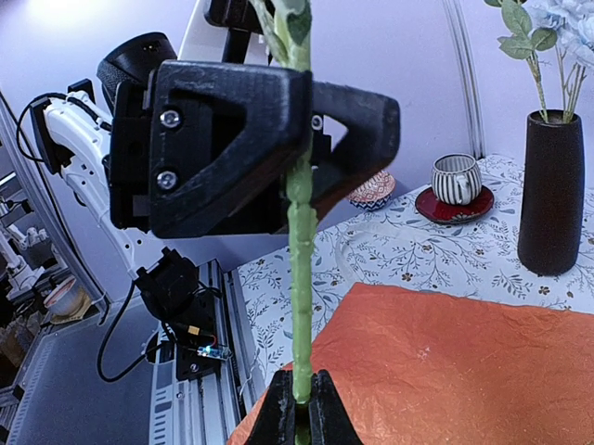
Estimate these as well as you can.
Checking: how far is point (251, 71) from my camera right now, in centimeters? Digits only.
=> 6.5
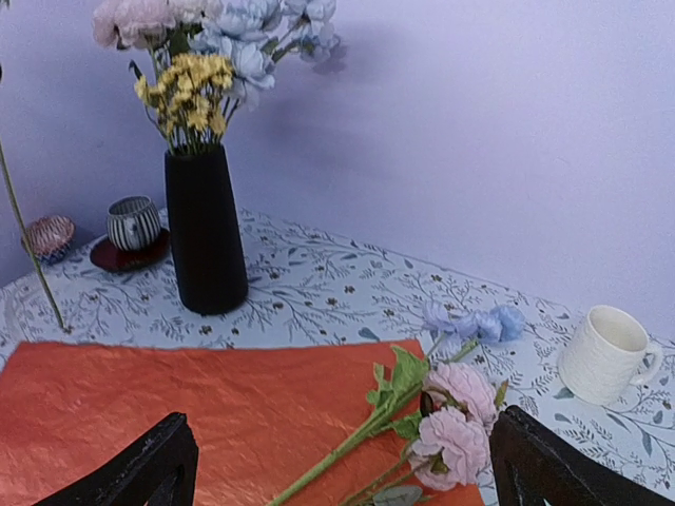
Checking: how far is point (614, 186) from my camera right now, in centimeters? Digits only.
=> 39.6
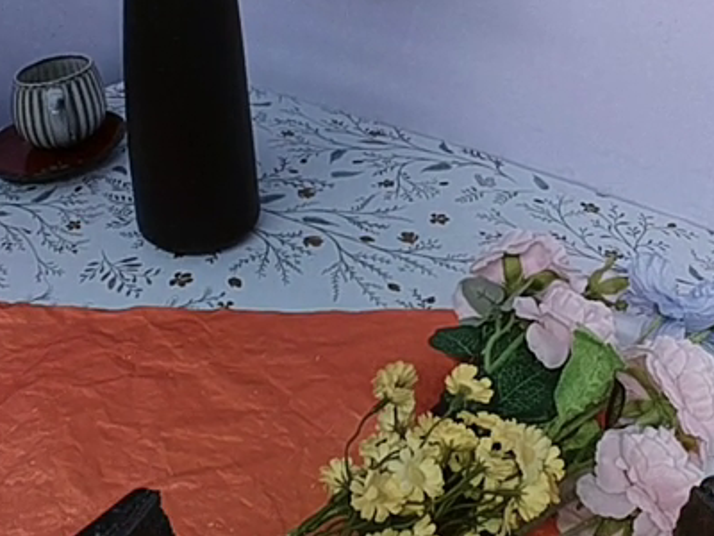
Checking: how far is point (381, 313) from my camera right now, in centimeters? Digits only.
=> 39.7
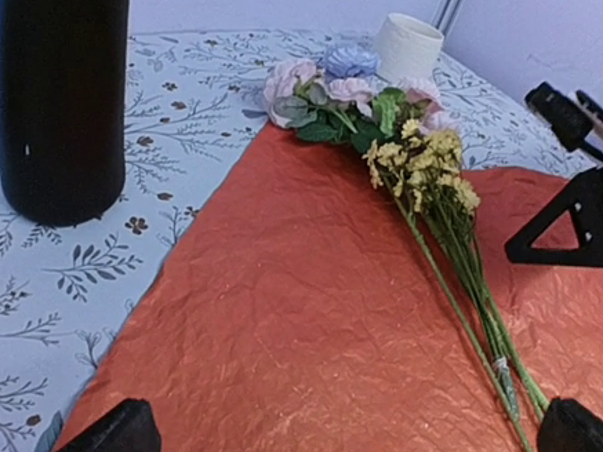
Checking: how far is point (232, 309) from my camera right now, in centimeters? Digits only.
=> 29.8
